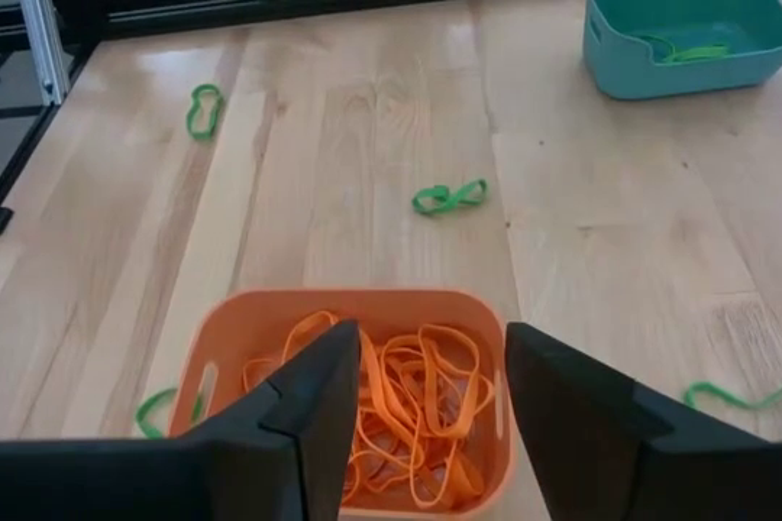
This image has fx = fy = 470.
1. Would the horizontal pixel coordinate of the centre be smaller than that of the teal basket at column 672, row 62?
yes
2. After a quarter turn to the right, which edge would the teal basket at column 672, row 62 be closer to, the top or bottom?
bottom
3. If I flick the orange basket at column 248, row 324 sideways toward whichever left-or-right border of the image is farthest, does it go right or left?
right
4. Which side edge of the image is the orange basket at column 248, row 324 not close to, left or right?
right
